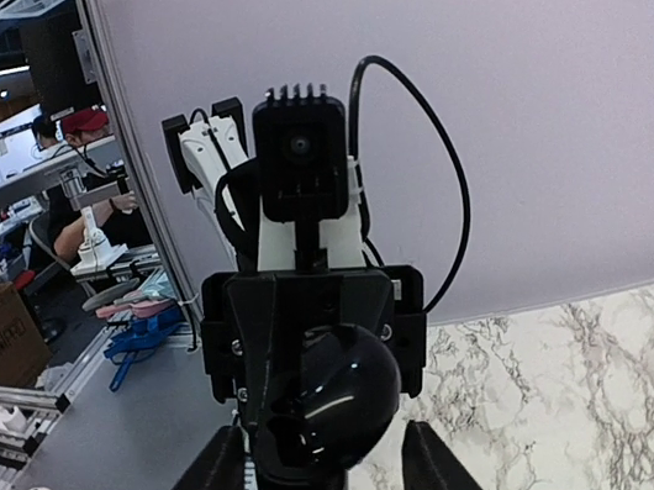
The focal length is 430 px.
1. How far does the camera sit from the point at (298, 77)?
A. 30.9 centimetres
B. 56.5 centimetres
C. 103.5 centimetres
B
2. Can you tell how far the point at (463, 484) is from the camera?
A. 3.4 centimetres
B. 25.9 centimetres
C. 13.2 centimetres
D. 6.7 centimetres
D
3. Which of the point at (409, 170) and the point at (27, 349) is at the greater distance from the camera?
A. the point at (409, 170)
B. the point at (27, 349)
B
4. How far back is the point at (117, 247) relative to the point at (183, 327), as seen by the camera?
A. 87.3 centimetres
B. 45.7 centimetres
B
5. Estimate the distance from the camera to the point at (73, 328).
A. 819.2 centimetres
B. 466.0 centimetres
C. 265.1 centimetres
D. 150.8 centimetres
C
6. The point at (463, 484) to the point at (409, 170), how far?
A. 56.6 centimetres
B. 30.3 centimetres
A
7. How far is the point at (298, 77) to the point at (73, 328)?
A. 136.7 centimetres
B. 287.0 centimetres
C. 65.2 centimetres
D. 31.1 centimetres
B
